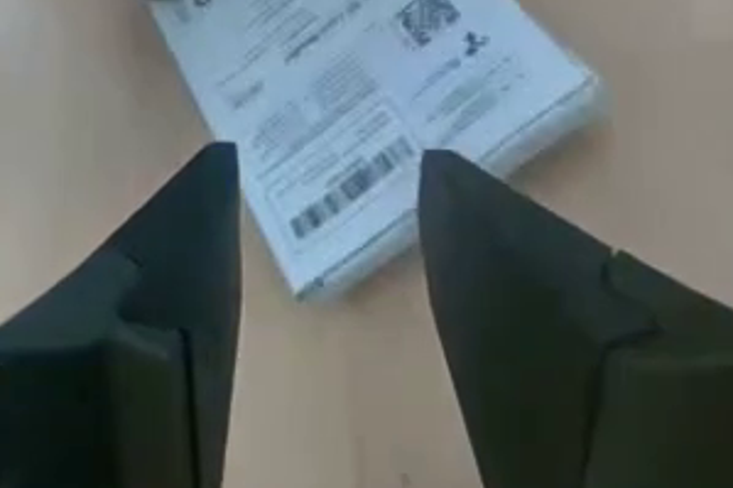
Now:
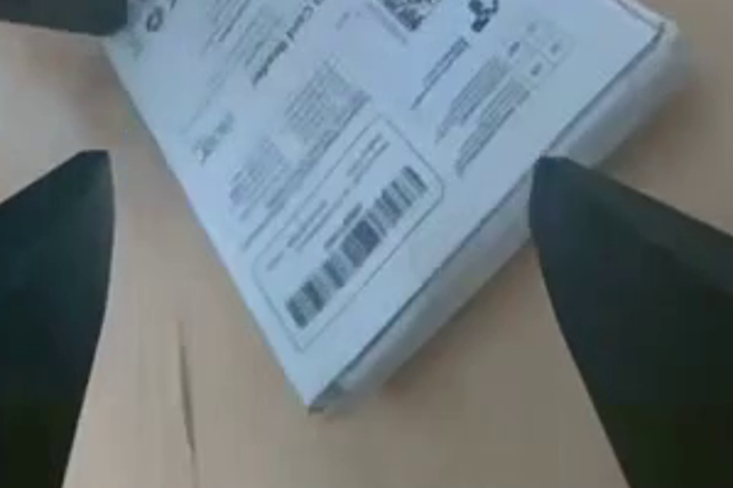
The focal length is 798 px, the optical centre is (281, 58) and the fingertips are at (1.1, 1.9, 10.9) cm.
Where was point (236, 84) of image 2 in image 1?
[271, 58]
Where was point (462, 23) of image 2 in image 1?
[458, 48]
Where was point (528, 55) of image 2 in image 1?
[500, 78]
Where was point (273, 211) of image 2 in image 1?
[289, 154]
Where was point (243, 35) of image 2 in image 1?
[283, 24]
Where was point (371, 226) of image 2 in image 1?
[366, 175]
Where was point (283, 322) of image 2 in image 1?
[285, 233]
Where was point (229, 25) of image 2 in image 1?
[271, 14]
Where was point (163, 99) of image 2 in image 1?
[202, 58]
